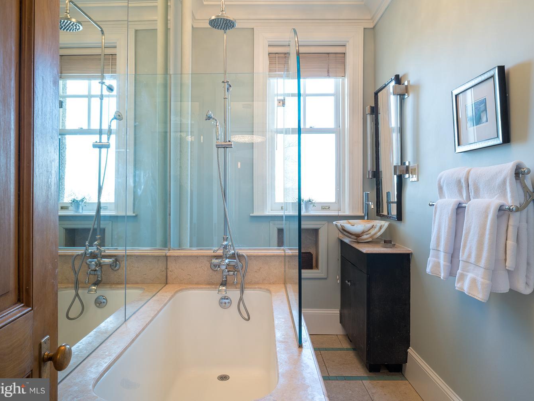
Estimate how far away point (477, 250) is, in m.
1.20
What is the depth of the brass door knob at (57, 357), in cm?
73.0
